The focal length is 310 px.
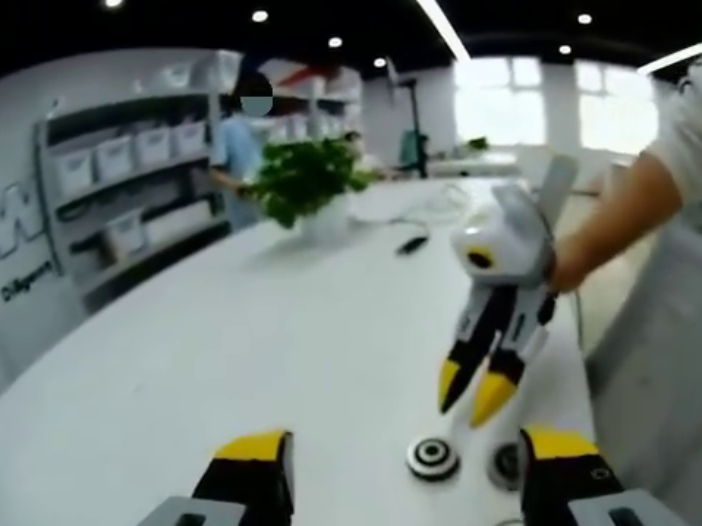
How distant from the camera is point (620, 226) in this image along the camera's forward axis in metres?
0.221

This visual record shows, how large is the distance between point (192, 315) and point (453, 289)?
0.523 meters

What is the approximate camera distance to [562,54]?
3239 mm

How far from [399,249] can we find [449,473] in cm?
55.1

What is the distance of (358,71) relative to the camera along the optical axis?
4.444 m

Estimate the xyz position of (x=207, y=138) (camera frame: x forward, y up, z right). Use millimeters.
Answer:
(2279, 1048, -1234)

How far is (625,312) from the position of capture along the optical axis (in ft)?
0.775

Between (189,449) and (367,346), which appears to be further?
(367,346)

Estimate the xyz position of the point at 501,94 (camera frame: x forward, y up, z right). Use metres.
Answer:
(3.980, 2.738, 2.242)

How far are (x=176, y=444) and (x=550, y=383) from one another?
0.427 metres

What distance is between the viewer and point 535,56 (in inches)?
137.04

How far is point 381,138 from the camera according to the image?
471.0cm

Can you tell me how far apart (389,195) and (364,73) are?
4.185m

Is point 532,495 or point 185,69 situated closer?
point 532,495

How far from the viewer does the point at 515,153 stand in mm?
4169

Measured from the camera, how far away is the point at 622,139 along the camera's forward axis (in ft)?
10.401

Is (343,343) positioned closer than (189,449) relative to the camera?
No

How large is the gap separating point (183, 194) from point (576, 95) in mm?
5393

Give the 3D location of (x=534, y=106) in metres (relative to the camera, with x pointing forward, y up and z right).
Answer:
(3.790, 2.539, 2.710)

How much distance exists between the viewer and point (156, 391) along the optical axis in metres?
0.369

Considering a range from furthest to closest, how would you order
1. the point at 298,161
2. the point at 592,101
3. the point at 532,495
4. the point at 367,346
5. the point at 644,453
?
the point at 592,101, the point at 298,161, the point at 367,346, the point at 644,453, the point at 532,495

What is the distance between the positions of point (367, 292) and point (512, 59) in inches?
204.36

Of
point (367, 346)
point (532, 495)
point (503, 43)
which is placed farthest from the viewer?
point (503, 43)
